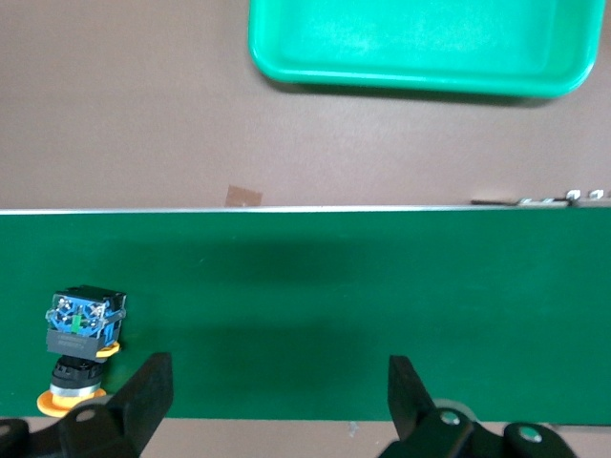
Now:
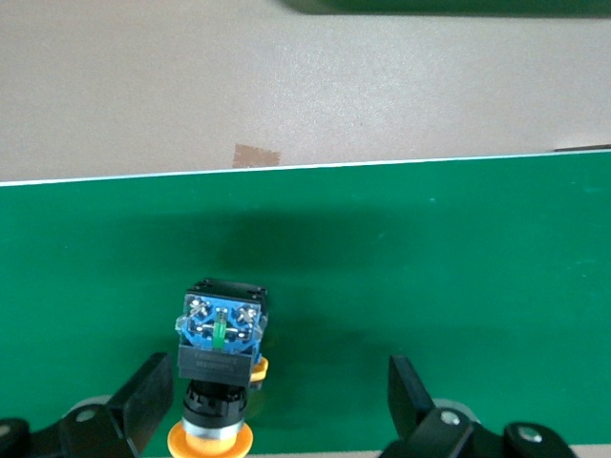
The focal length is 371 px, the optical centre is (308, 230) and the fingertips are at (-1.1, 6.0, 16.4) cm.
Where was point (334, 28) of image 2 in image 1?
[306, 103]
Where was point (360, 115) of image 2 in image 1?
[323, 168]
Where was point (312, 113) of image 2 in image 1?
[287, 164]
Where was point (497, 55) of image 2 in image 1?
[428, 128]
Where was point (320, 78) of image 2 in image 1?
[294, 139]
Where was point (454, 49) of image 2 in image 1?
[396, 122]
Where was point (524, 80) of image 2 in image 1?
[448, 148]
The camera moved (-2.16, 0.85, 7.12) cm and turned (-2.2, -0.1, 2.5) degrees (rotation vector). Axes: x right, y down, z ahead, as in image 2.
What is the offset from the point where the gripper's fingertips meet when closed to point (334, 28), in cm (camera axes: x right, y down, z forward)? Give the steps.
Match in image 1: (306, 103)
Lens distortion: small
With the camera's turn undone = (306, 103) rotated by (2.2, 0.1, -2.5) degrees = (301, 87)
Disparity in y = 87 − 28 = 59 px
Pixels from centre = 87 − 230 = -143 px
Depth = (focal length × move down − pixels from centre × move ahead) ÷ disparity = (371 × 0.85 − (-143) × 7.12) ÷ 59 = (315.35 − (-1018.16)) ÷ 59 = 1333.51 ÷ 59 = 22.6 cm
Right of the camera = (x − centre x) × depth ÷ focal length = (334 − 308) × 22.6 ÷ 371 = 1.6 cm
Down from the camera = (y − centre y) × depth ÷ focal length = (28 − 230) × 22.6 ÷ 371 = -12.3 cm
From the fingertips = (right, down, depth) − fingertips = (1.6, -12.3, 22.6) − (-1.1, 6.0, 16.4) = (2.7, -18.3, 6.2) cm
Would the fingertips close on that exact spot? no
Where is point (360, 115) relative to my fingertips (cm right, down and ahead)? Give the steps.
Match in image 1: (323, 168)
Lens distortion: small
With the camera's turn undone = (323, 168) rotated by (2.2, 0.1, -2.5) degrees = (321, 153)
Disparity in x = 321 − 360 = -39 px
Pixels from centre = 321 − 308 = 13 px
Depth = (focal length × move right − pixels from centre × move ahead) ÷ disparity = (371 × (-2.16) − 13 × 7.12) ÷ (-39) = (-801.36 − 92.56) ÷ (-39) = -893.92 ÷ (-39) = 22.9 cm
Right of the camera = (x − centre x) × depth ÷ focal length = (360 − 308) × 22.9 ÷ 371 = 3.2 cm
Down from the camera = (y − centre y) × depth ÷ focal length = (115 − 230) × 22.9 ÷ 371 = -7.1 cm
From the fingertips = (right, down, depth) − fingertips = (3.2, -7.1, 22.9) − (-1.1, 6.0, 16.4) = (4.3, -13.1, 6.5) cm
Would the fingertips close on that exact spot? no
